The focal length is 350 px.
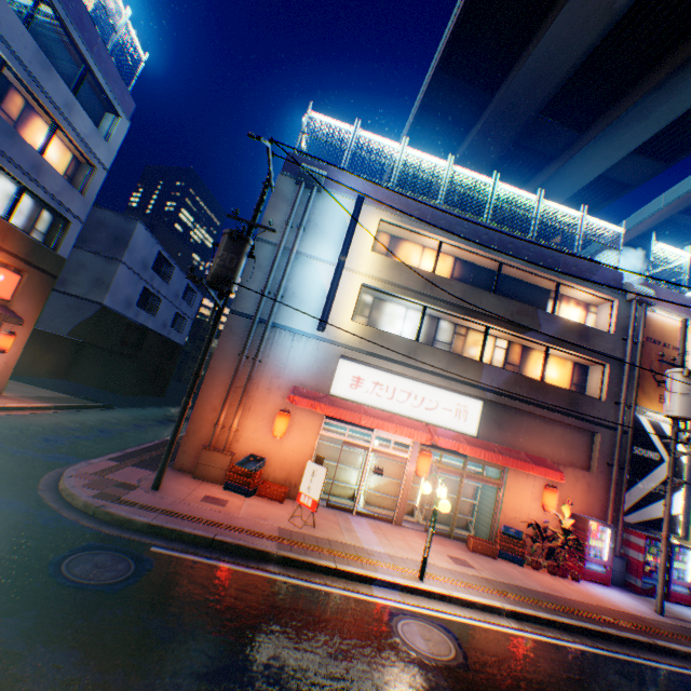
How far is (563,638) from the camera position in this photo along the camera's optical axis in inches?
308

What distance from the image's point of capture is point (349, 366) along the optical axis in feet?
43.7

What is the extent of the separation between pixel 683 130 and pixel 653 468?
21961mm

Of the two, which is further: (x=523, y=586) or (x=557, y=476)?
(x=557, y=476)

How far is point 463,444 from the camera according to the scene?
1228cm

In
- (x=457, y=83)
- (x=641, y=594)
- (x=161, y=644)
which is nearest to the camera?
(x=161, y=644)

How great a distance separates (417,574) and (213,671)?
5.66 meters

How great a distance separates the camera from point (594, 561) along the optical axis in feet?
40.8

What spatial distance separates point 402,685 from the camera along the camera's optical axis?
16.3ft

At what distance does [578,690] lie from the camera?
6031 millimetres

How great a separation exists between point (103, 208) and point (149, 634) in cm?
2558

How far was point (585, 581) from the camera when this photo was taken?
481 inches

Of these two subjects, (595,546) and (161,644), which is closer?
(161,644)

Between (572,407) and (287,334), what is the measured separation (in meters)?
12.0

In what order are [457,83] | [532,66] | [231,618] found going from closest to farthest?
[231,618]
[532,66]
[457,83]

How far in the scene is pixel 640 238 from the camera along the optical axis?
30219 mm

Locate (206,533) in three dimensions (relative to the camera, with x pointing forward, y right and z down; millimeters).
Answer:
(7477, -3002, 4077)

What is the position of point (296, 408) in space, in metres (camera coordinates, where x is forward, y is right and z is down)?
(12.52, -1.78, 2.29)

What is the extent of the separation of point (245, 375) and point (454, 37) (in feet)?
75.8

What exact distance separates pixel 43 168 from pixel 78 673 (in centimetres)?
1753

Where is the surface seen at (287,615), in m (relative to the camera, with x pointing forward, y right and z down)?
(5.79, -0.97, 4.53)

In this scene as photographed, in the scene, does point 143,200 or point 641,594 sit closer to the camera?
point 641,594

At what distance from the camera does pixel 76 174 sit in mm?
16484
